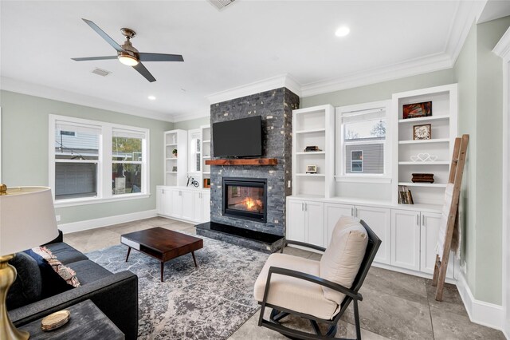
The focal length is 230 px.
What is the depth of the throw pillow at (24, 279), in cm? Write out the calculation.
Opposite edges: (23, 251), (18, 307)
Real size ~ 32.3 cm
Apparent size = sqrt((23 - 18)**2 + (307 - 251)**2) = 56 px
Distance from the camera = focal length * real size / apparent size = 230 * 32.3 / 56 = 132.7 cm
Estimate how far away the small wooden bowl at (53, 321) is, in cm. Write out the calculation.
Opposite edges: (40, 326), (70, 314)
Real size ~ 15.9 cm
Apparent size = sqrt((70 - 40)**2 + (326 - 314)**2) = 32 px
Distance from the camera = focal length * real size / apparent size = 230 * 15.9 / 32 = 114.3 cm
